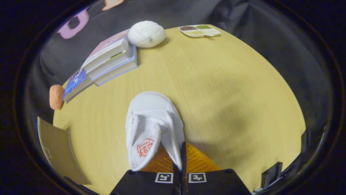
camera range gap pixel column 208, row 41 over pixel column 150, row 87: 0.076 m
camera range gap pixel column 112, row 68 over the table at column 230, row 92: 0.073 m
camera range gap pixel column 223, row 52 over pixel column 118, row 103: 0.039 m
pixel column 158, row 169 depth from viewpoint: 0.074 m
